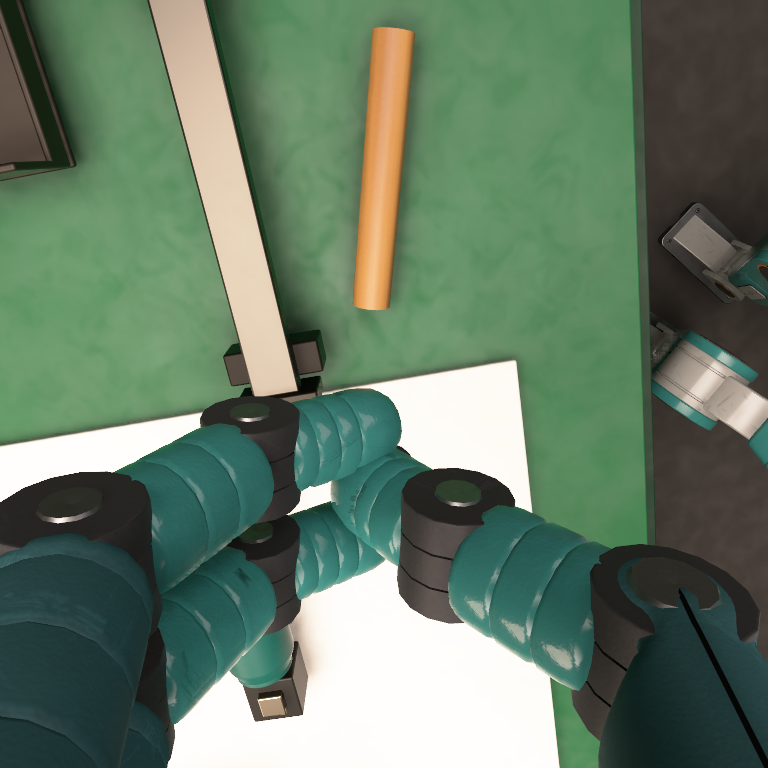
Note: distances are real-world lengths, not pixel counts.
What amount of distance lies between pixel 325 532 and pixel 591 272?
1.348 feet

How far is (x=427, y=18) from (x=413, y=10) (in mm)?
10

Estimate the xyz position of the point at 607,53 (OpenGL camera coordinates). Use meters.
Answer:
(0.150, 0.222, -0.422)

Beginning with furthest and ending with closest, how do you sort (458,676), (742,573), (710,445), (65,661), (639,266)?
1. (742,573)
2. (710,445)
3. (458,676)
4. (639,266)
5. (65,661)

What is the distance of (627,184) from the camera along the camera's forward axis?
452 mm

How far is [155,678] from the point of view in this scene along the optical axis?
0.268 ft

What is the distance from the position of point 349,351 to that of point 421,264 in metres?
0.088

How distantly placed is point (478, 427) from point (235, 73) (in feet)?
1.030

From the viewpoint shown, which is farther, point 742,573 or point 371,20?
point 742,573

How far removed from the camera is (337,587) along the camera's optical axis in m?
0.565

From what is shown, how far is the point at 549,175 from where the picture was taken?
449mm

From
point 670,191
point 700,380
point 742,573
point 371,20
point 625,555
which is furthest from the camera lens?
point 742,573

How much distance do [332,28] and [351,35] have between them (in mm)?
13

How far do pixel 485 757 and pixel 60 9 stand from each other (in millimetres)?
736

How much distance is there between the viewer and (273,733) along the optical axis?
2.054ft

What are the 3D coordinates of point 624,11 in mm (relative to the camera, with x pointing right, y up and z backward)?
(158, 245, -414)

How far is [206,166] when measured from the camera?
395 mm

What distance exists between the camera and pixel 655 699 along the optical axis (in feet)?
0.214

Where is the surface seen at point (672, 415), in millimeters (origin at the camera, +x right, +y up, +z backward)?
(608, -66, -1326)

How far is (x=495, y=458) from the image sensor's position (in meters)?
0.521

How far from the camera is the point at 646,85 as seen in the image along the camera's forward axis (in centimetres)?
110.3

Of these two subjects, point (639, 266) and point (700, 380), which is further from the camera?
point (700, 380)

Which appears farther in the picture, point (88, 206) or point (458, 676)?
point (458, 676)
